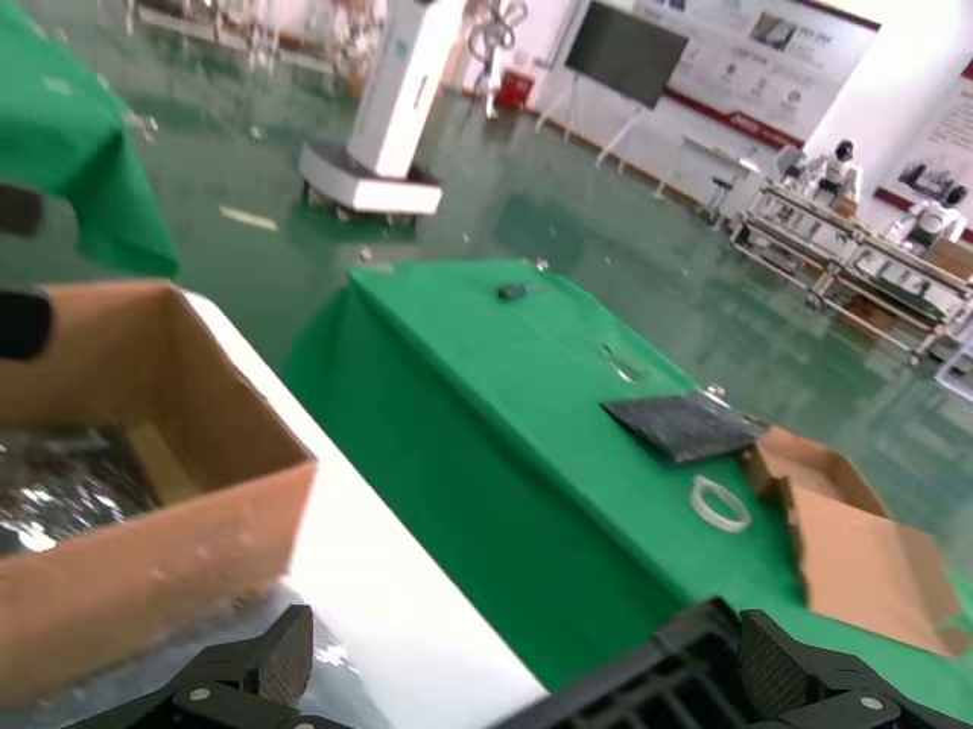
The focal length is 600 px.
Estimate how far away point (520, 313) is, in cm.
121.5
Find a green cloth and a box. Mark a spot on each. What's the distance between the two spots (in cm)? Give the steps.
Green cloth: at (458, 394), depth ≈ 92.3 cm
Box: at (133, 363), depth ≈ 52.7 cm
Offset in the image plane ≈ 27.3 cm
Depth offset = 92.3 − 52.7 = 39.6 cm
Distance = √(offset in the image plane² + depth offset²) = √(27.3² + 39.6²) = 48.1 cm
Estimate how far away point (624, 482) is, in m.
0.86
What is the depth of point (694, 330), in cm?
404.5
